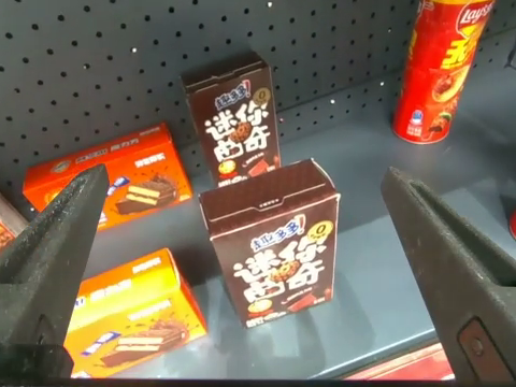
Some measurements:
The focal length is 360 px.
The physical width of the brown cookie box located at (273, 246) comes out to 89 millimeters.
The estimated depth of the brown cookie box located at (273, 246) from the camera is 250 millimeters.
